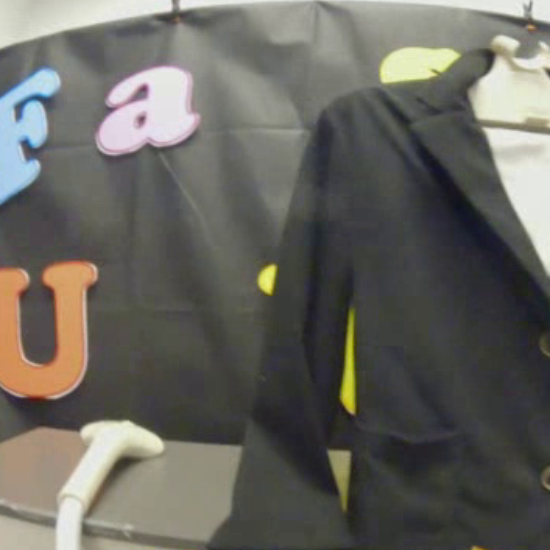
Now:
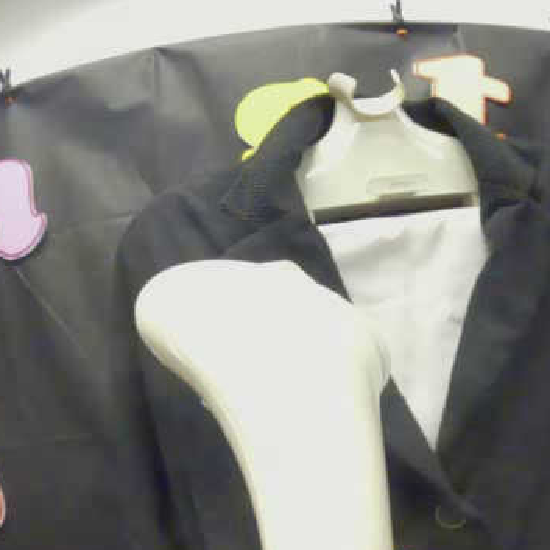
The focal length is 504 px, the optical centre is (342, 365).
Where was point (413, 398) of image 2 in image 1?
[540, 248]
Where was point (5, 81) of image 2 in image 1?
[175, 4]
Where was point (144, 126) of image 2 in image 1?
[299, 61]
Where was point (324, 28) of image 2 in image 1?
[465, 12]
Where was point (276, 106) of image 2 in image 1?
[421, 63]
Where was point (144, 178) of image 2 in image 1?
[293, 101]
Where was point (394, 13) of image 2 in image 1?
[526, 11]
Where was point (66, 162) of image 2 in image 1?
[224, 77]
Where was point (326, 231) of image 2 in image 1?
[486, 131]
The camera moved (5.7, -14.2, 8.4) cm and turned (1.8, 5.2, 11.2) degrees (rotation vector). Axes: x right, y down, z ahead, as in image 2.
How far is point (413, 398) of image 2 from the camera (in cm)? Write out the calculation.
Match in image 1: (540, 248)
Lens distortion: too large to triangulate
Depth ≈ 30.7 cm
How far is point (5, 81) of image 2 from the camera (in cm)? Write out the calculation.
Match in image 1: (175, 4)
Lens distortion: too large to triangulate
Depth ≈ 61.6 cm
